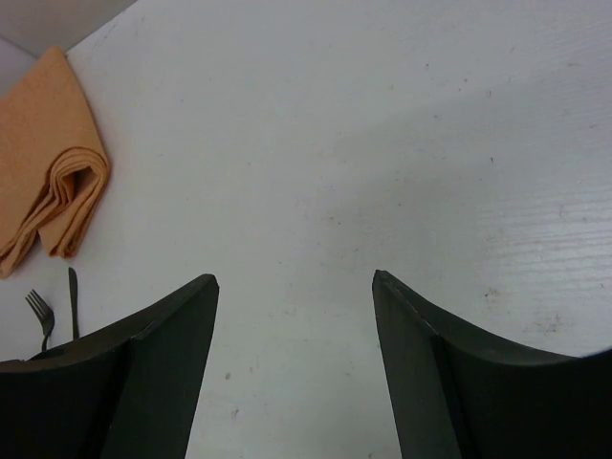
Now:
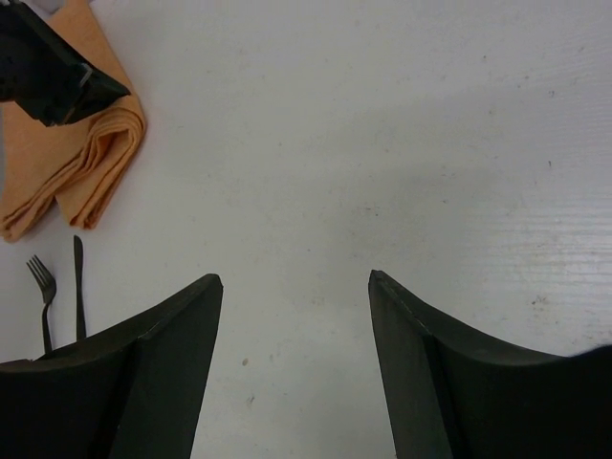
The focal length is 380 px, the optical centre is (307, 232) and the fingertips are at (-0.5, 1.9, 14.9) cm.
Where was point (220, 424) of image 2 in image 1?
[206, 439]
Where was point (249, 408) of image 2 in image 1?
[234, 421]
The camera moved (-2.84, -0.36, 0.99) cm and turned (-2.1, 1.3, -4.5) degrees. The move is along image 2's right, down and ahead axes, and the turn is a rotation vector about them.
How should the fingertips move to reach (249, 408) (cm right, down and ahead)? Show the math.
Same point in image 1: (234, 421)
Lens distortion: small
With the camera's turn undone = (234, 421) rotated by (2.1, -1.3, 4.5) degrees = (212, 398)
Parallax in x = 212 - 249 = -37 px
Pixels from centre = 212 - 307 = -95 px
Depth = (focal length * move right - pixels from centre * move ahead) / parallax = (380 * (-2.84) - (-95) * 0.99) / (-37) = (-1079.2 - (-94.05)) / (-37) = -985.15 / (-37) = 26.6 cm
Right of the camera ~ -4.2 cm
Down from the camera ~ 12.5 cm
Offset = (right, down, depth) - fingertips = (-4.2, 12.5, 26.6) - (-0.5, 1.9, 14.9) = (-3.7, 10.6, 11.7) cm
Would closing now pinch that exact spot? no
